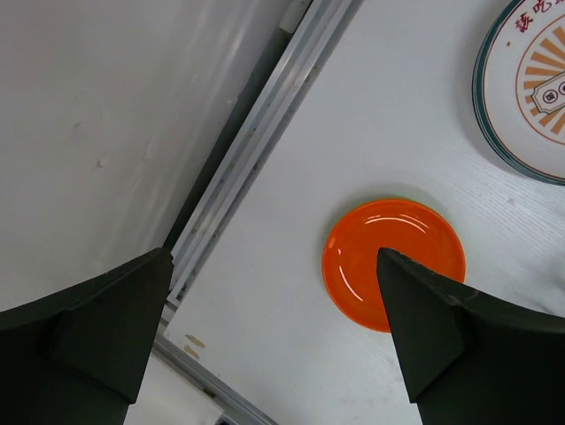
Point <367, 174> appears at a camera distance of 391 millimetres.
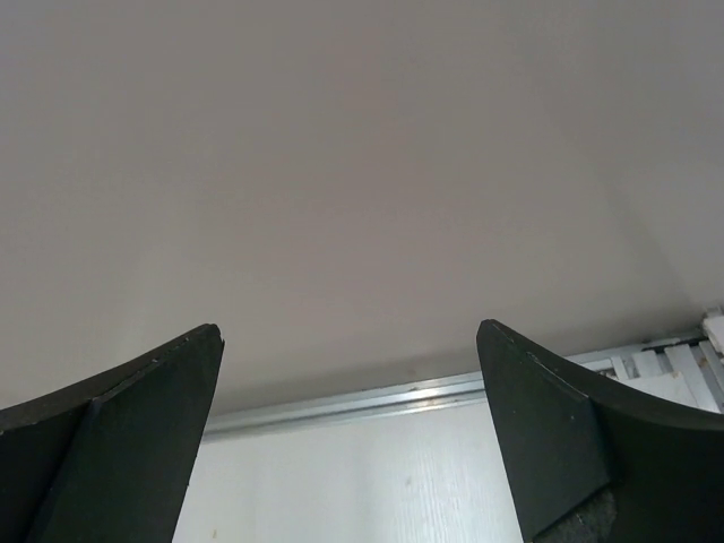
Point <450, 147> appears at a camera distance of 249 millimetres.
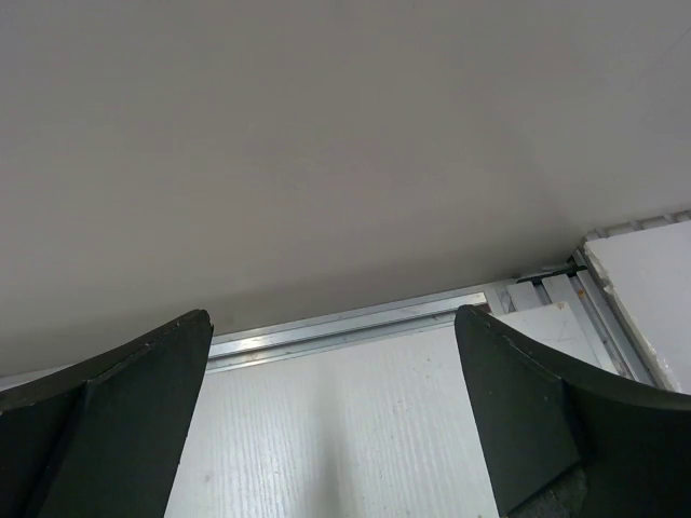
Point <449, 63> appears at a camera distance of 191 millimetres.
